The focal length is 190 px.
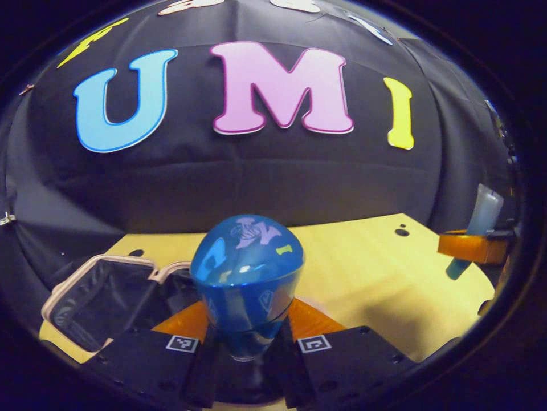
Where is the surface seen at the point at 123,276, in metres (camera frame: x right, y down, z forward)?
(-0.316, 0.176, 0.265)

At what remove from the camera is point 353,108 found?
401mm

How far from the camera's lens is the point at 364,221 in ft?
1.99

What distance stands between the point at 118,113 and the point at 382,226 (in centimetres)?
88.2

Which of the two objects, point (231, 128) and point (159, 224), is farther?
point (159, 224)

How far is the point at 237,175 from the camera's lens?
1.443ft

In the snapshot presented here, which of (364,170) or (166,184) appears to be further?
(364,170)

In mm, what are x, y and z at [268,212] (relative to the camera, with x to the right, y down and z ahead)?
(-13, 21, 518)

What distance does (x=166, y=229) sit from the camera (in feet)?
1.68

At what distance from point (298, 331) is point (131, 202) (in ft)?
1.83

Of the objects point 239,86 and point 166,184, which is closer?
point 239,86

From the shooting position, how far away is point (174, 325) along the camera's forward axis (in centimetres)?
7.6

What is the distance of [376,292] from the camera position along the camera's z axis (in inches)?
12.28

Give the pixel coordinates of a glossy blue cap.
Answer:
[246,279]

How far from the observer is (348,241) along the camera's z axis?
0.51 metres

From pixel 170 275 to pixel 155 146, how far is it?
32.7 centimetres

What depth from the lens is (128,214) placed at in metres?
0.45

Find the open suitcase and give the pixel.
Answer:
(56, 294)

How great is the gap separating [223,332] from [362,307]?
32.8 centimetres
